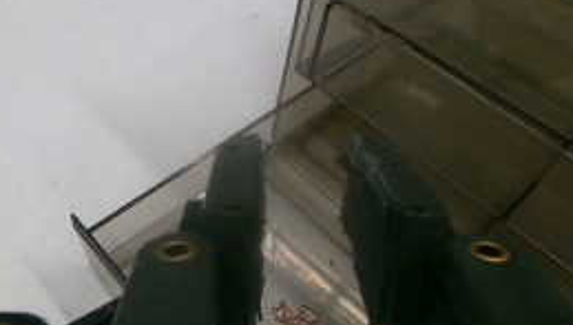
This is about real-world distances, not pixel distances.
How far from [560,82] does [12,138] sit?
0.172 meters

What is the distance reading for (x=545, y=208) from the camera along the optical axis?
122mm

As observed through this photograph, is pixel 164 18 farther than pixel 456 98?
Yes

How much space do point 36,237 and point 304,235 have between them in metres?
0.087

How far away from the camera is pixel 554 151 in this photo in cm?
11.3

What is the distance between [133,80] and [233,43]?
0.052 meters

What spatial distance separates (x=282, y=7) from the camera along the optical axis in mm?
249

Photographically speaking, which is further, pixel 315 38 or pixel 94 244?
pixel 315 38

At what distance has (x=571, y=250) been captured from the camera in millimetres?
122

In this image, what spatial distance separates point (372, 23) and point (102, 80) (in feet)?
0.393

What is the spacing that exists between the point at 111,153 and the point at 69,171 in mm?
16

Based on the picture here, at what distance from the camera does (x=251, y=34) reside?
231 millimetres

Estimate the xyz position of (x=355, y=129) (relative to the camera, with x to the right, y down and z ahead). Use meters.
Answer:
(0.027, -0.013, 0.193)

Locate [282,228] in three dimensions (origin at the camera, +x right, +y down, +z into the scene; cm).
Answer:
(-0.2, 2.3, 16.3)

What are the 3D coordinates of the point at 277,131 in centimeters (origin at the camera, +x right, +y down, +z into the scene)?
(-0.3, -1.1, 17.1)

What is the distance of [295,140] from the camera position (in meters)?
0.185

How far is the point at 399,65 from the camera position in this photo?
130mm

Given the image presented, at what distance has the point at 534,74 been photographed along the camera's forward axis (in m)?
0.107

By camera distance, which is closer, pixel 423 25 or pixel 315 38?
pixel 423 25

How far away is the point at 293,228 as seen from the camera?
0.164 meters

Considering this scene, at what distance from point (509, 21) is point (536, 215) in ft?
0.166

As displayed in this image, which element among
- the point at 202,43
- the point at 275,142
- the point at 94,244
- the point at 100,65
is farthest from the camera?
the point at 202,43

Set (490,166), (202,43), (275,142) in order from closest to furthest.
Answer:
1. (490,166)
2. (275,142)
3. (202,43)
